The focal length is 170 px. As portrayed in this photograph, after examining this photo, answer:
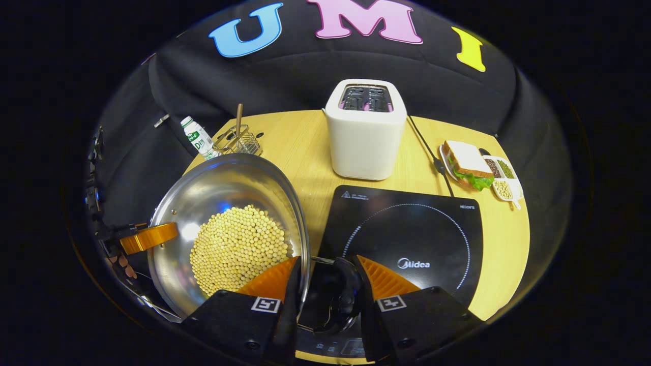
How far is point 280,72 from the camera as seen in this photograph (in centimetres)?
48.0

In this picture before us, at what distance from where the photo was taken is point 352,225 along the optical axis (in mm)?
239

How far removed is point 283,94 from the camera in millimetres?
581

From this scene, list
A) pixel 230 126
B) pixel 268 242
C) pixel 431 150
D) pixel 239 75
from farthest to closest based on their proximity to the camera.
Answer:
pixel 230 126, pixel 239 75, pixel 431 150, pixel 268 242

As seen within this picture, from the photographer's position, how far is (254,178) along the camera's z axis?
19.3 cm

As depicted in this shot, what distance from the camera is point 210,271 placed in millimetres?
160

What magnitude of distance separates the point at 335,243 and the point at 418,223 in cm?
13.3

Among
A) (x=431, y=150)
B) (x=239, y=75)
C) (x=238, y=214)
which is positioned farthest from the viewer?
(x=239, y=75)

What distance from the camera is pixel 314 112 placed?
54.8 centimetres

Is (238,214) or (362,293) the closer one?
(362,293)

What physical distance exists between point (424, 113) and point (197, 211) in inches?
32.38

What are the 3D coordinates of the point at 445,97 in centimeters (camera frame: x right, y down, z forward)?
(49.2, -41.9, 43.1)

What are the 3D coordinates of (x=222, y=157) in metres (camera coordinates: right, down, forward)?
(-0.144, -0.046, 0.192)

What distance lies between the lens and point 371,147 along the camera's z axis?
0.251m

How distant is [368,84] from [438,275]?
17.24 inches

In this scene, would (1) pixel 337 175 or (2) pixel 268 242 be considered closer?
(2) pixel 268 242

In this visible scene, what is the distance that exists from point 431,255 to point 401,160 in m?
0.252

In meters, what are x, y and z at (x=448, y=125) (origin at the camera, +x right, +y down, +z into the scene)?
(0.430, -0.246, 0.412)

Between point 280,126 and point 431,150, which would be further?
point 280,126

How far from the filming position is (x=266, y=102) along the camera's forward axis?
60.5 cm

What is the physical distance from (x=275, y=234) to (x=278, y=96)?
0.664 meters

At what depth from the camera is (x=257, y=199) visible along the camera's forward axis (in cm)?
20.9

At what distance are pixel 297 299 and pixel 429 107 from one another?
0.772 meters
